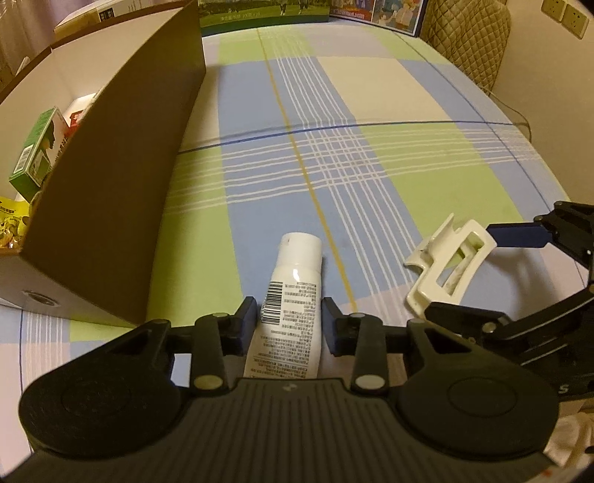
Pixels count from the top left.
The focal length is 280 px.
Operator: How far apart are the spot at (458, 309) and the white tube at (293, 297) in real space, point to point, in cm? Number only.
Robot: 8.7
Operator: Estimate how far from the lens the long brown box at (111, 178) is. Report lengths in cm. Number only.
Robot: 12.4
Operator: which is deeper the spot at (479, 133) or the white tube at (293, 297)
Robot: spot at (479, 133)
Operator: So how much further back is the spot at (310, 80) than the spot at (191, 126), then, in cm? Number only.
Robot: 4.9
Operator: Am I right that the spot at (198, 119) is closer to the camera than the quilted chair at (463, 33), or not?
Robot: yep
